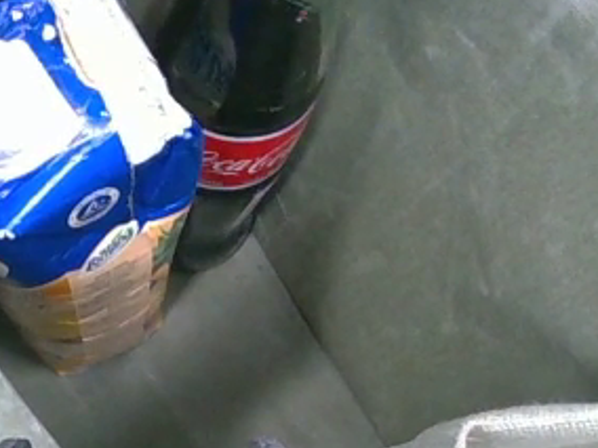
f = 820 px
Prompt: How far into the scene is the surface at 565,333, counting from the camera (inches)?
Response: 10.0

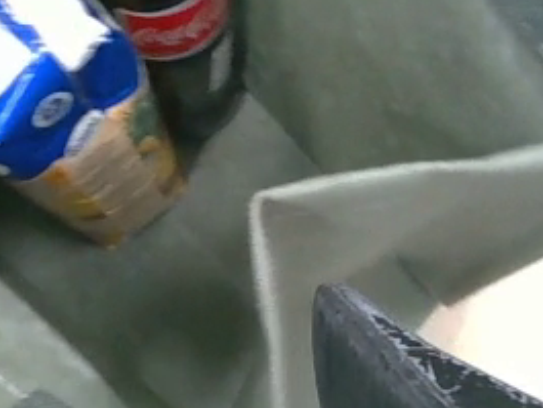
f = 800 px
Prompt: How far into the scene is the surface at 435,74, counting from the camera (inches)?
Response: 11.6

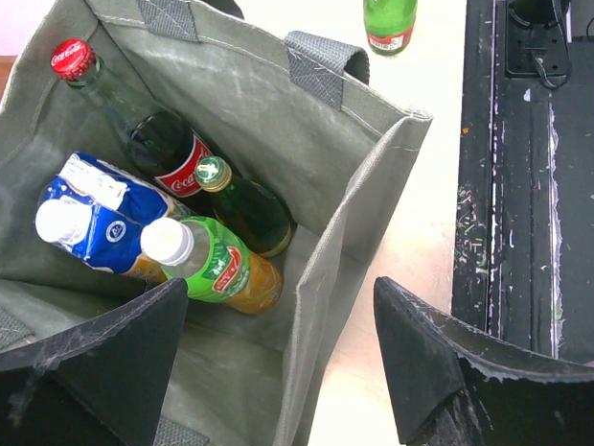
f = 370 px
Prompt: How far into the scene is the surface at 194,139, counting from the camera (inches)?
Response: 13.2

